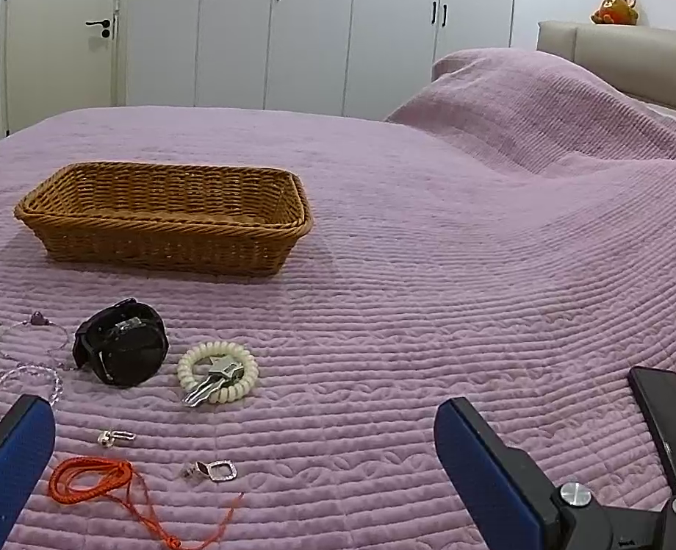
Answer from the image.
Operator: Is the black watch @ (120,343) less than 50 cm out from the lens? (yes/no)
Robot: yes
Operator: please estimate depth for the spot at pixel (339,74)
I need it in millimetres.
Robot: Looks like 2203 mm.
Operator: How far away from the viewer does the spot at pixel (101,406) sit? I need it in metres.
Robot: Close to 0.245 m.
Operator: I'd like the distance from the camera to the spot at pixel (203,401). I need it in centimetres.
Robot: The spot at pixel (203,401) sits about 27.0 cm away.
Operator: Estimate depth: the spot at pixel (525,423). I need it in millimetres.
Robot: Roughly 305 mm.
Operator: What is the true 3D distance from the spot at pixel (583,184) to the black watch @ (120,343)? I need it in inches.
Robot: The distance is about 34.5 in.
